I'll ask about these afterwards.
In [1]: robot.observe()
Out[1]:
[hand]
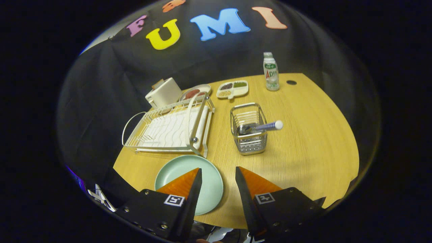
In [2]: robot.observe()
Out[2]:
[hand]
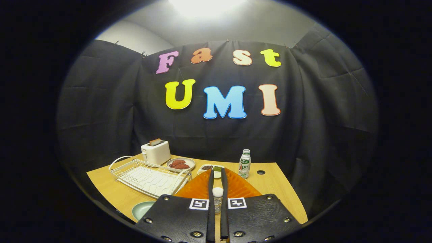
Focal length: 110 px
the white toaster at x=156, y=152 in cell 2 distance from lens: 61.8 centimeters
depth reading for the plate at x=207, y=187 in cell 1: 22.9 centimeters
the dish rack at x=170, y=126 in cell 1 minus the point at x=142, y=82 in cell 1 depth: -29.6 centimeters
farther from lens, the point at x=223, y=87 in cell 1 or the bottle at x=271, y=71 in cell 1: The point at x=223, y=87 in cell 1
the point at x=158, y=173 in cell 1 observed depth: 26.7 centimeters
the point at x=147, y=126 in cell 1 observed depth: 54.1 centimeters
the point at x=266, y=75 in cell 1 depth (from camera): 37.8 centimeters
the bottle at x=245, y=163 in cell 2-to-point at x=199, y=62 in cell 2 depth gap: 32.2 centimeters
